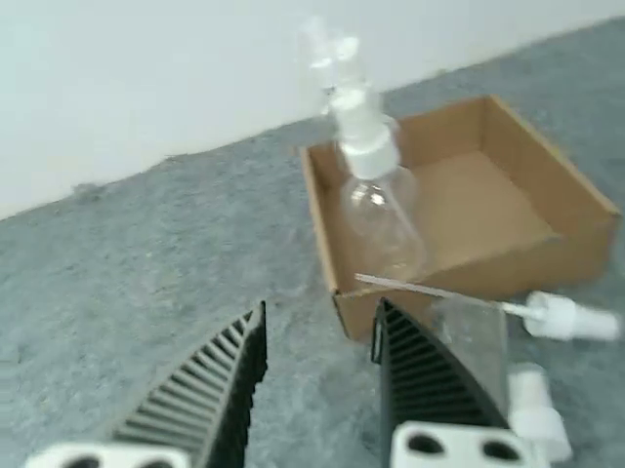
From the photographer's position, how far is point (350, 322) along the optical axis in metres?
0.257

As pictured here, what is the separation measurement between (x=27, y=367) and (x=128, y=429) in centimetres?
31.7

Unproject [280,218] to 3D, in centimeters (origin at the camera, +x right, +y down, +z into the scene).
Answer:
(-2.6, -1.5, 37.7)

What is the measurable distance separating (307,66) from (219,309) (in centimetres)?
27.1

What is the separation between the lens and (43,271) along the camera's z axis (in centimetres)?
41.1

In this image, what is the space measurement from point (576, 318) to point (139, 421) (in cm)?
22.2

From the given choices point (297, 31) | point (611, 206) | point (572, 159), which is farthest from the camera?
point (297, 31)

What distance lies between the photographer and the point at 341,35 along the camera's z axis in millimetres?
439

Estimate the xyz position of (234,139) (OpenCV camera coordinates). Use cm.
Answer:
(-8.5, -10.8, 49.2)

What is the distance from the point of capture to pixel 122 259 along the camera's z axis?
392mm

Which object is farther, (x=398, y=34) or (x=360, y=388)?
(x=398, y=34)

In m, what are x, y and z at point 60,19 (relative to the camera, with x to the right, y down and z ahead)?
(-0.221, -0.191, 0.388)

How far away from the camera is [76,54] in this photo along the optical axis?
0.409 meters

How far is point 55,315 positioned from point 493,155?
0.382m

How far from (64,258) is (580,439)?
0.422 meters

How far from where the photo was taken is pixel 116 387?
0.298 m

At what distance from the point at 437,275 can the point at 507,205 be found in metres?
0.123

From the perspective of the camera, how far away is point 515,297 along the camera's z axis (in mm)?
263

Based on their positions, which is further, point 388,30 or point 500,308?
point 388,30

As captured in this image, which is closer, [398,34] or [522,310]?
[522,310]

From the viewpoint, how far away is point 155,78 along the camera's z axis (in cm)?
43.6

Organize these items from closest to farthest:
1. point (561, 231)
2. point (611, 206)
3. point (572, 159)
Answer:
point (611, 206) → point (561, 231) → point (572, 159)

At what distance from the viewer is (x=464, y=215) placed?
32.5 centimetres
